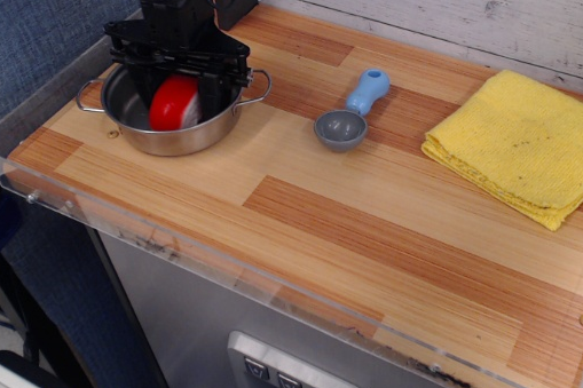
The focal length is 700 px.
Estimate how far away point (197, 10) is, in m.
0.460
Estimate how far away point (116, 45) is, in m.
0.484
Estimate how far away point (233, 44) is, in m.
0.465
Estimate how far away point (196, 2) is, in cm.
45.6
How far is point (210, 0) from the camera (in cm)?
47.8
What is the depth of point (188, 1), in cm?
44.4
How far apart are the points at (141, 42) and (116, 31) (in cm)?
2.1
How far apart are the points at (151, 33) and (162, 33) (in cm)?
0.8
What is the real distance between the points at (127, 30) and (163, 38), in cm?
3.3
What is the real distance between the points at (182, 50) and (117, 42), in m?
0.056
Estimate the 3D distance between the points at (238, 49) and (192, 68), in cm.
4.0
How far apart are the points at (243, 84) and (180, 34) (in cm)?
5.4
